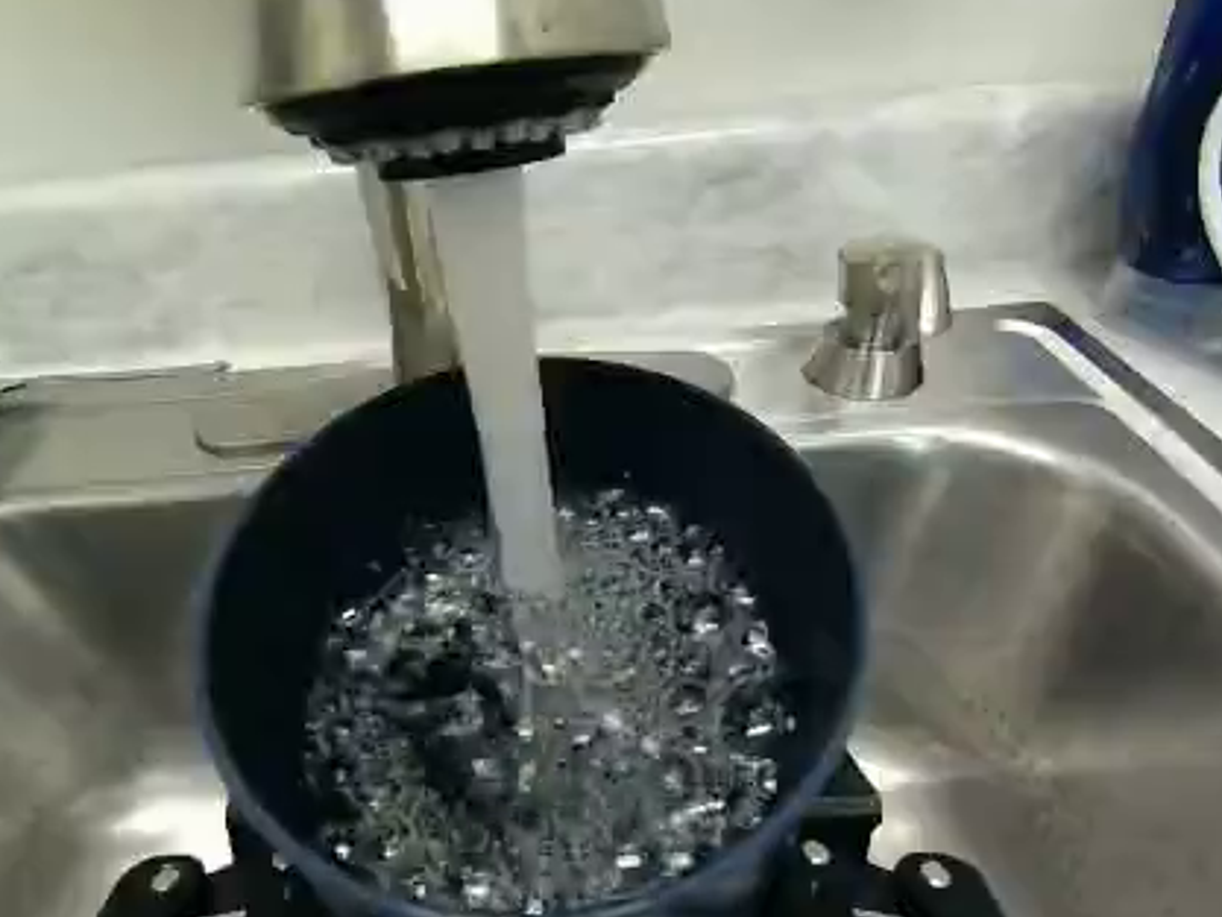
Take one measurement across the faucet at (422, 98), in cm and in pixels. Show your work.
Actual span ~ 4.1 cm
Edge pixels: (253, 103), (613, 93)
Span in the image = sqrt((613 - 253)**2 + (103 - 93)**2) = 360 px
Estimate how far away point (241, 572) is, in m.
0.107
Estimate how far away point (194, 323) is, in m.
0.380
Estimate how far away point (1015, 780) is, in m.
0.327
